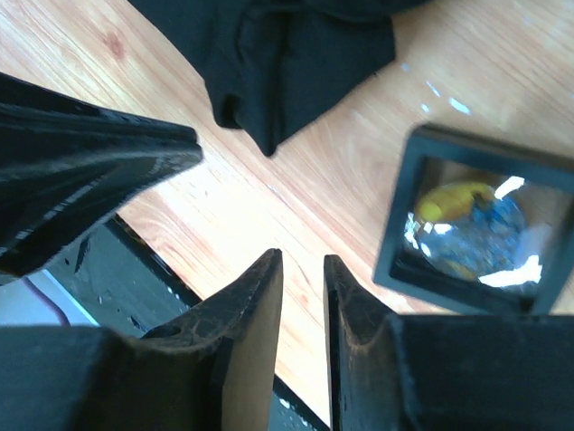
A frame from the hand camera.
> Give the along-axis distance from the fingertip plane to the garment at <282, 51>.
about 2.4 inches
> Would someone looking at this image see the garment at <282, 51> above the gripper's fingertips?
yes
